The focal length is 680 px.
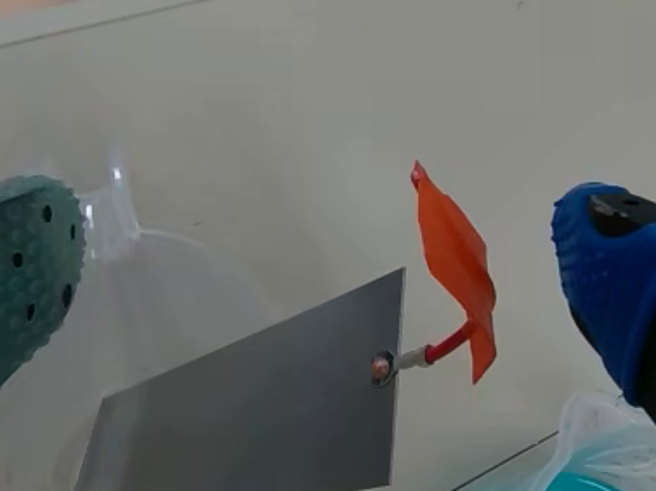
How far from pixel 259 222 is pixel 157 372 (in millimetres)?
71

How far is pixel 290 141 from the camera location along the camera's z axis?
30.5 cm

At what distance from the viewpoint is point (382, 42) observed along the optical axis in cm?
33.4

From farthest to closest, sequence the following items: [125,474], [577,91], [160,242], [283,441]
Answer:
1. [577,91]
2. [160,242]
3. [125,474]
4. [283,441]

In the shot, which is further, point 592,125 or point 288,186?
point 592,125

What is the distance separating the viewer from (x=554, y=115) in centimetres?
32.6

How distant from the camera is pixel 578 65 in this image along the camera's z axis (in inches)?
13.46

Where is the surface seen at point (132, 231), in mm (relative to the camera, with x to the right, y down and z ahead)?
(-78, -6, 279)

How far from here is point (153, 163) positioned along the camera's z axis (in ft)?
0.960

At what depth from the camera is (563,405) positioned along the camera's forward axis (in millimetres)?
265

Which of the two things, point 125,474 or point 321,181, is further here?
point 321,181

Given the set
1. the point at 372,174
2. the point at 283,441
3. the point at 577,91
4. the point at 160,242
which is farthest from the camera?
the point at 577,91

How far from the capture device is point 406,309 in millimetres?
277

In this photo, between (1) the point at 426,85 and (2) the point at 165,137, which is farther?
(1) the point at 426,85

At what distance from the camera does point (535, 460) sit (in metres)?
0.255

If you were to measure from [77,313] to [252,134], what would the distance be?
10.4 centimetres

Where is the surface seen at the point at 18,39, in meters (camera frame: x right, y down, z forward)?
(-0.139, -0.093, 0.309)

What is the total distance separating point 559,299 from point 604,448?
0.088 metres

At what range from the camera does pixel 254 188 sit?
0.961ft

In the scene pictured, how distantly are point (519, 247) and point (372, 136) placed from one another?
8.3cm

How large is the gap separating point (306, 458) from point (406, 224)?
165 millimetres

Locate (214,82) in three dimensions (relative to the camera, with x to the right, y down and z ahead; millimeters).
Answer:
(-52, -75, 313)

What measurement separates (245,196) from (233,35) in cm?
8.8
